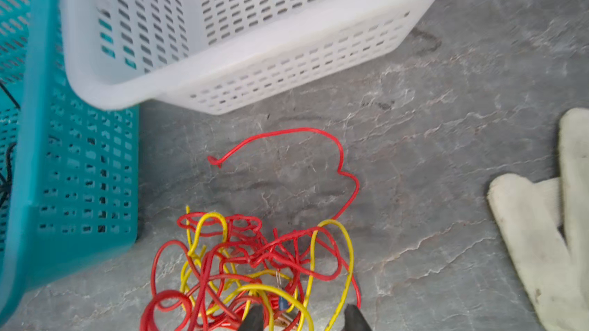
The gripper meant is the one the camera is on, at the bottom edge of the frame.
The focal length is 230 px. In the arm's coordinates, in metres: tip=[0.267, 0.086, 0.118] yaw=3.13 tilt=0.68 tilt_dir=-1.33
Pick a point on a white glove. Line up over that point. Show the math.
White glove: at (575, 276)
Where the gripper would land: (325, 274)
Gap right in the image ≈ 0.170 m
Gap up in the image ≈ 0.004 m
Image right, in the arm's axes = (cos(yaw), sin(yaw)) = (cos(3.13), sin(3.13)) = (-1.000, 0.012)
Image up, in the arm's axes = (-sin(yaw), cos(yaw)) = (-0.012, -1.000)
Move = gap right · image right + gap up · image up = 0.170 · (-1.000, 0.012) + 0.004 · (-0.012, -1.000) = (-0.170, -0.002) m
New position = tip + move = (0.267, 0.086) + (-0.170, -0.002) = (0.097, 0.084) m
Distance to move = √((-0.170)² + (-0.002)²) = 0.170 m
Lined up before the move (within 0.02 m)? 0.170 ≥ 0.02, so no
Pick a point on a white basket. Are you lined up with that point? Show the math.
White basket: at (185, 67)
Where the gripper would land: (325, 274)
Gap right in the image ≈ -0.062 m
Gap up in the image ≈ 0.114 m
Image right, in the arm's axes = (cos(yaw), sin(yaw)) = (cos(3.13), sin(3.13)) = (-1.000, 0.012)
Image up, in the arm's axes = (-sin(yaw), cos(yaw)) = (-0.012, -1.000)
Move = gap right · image right + gap up · image up = -0.062 · (-1.000, 0.012) + 0.114 · (-0.012, -1.000) = (0.061, -0.115) m
New position = tip + move = (0.267, 0.086) + (0.061, -0.115) = (0.328, -0.029) m
Distance to move = √(0.061² + (-0.115)²) = 0.130 m
Lined up (within 0.02 m)? 0.130 ≥ 0.02, so no
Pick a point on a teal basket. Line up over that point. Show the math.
Teal basket: at (65, 221)
Where the gripper would land: (325, 274)
Gap right in the image ≈ -0.166 m
Gap up in the image ≈ 0.039 m
Image right, in the arm's axes = (cos(yaw), sin(yaw)) = (cos(3.13), sin(3.13)) = (-1.000, 0.012)
Image up, in the arm's axes = (-sin(yaw), cos(yaw)) = (-0.012, -1.000)
Move = gap right · image right + gap up · image up = -0.166 · (-1.000, 0.012) + 0.039 · (-0.012, -1.000) = (0.166, -0.041) m
New position = tip + move = (0.267, 0.086) + (0.166, -0.041) = (0.433, 0.045) m
Distance to move = √(0.166² + (-0.041)²) = 0.171 m
Lined up before the move (within 0.02 m)? 0.171 ≥ 0.02, so no
